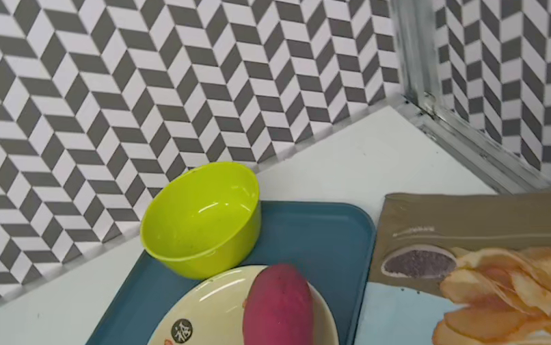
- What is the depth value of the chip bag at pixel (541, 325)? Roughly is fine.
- 11 inches, roughly.
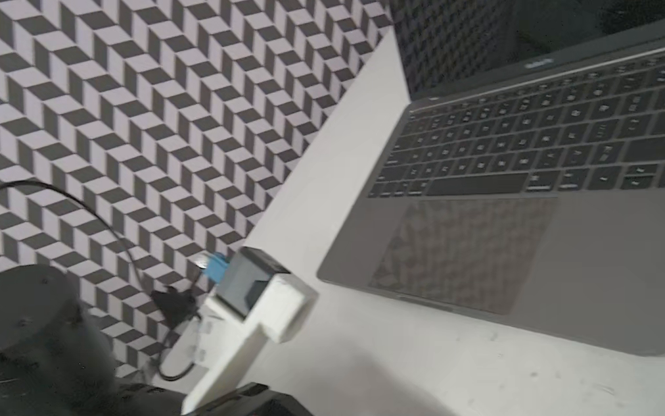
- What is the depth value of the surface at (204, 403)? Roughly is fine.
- 9 inches, roughly.
